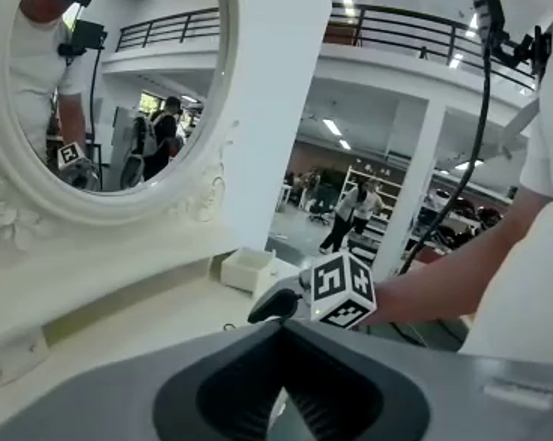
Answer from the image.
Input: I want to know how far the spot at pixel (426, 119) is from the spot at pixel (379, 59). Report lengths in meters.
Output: Looks like 0.976m.
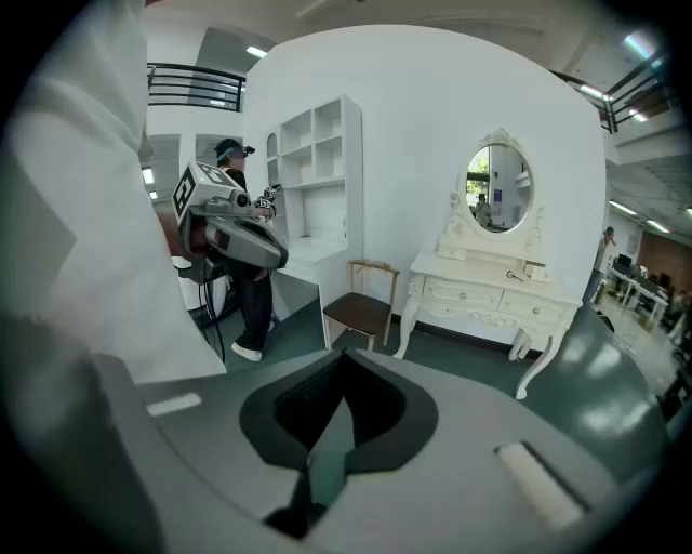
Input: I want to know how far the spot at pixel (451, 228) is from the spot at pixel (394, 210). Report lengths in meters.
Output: Looks like 0.452m.
